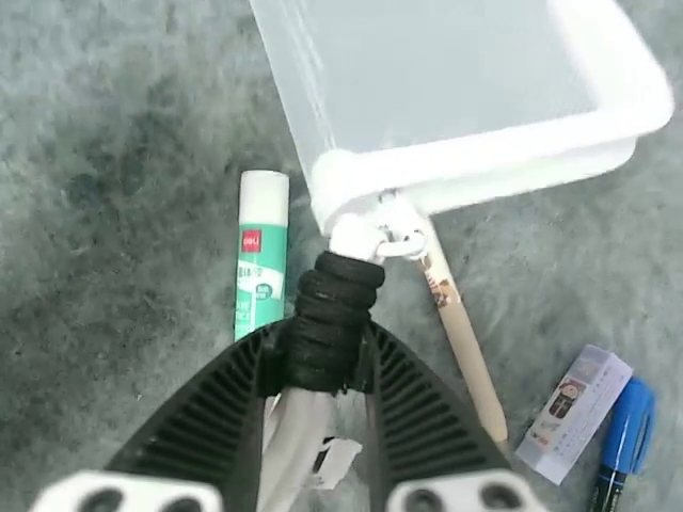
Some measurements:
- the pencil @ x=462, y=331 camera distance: 21.0 centimetres
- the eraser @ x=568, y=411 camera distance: 21.9 centimetres
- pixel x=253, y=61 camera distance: 22.5 centimetres
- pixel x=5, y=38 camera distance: 21.3 centimetres
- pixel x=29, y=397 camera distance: 19.9 centimetres
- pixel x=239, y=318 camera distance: 19.7 centimetres
